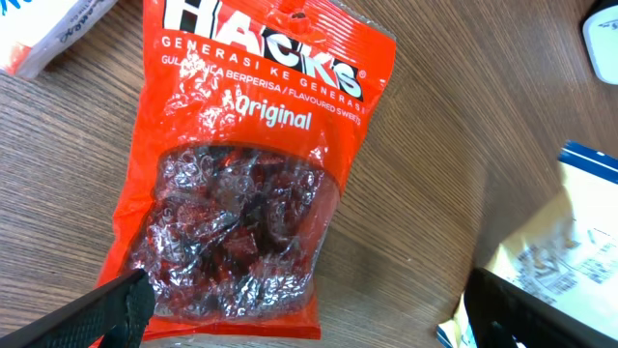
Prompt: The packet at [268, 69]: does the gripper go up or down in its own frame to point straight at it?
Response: Up

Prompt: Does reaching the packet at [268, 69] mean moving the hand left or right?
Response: Left

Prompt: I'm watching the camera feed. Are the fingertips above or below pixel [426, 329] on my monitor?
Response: Above

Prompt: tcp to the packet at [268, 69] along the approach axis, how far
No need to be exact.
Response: ~2 in

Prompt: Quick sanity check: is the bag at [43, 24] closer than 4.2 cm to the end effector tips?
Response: No

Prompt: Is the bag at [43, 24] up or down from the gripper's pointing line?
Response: Up

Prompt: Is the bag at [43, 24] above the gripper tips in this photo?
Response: Yes

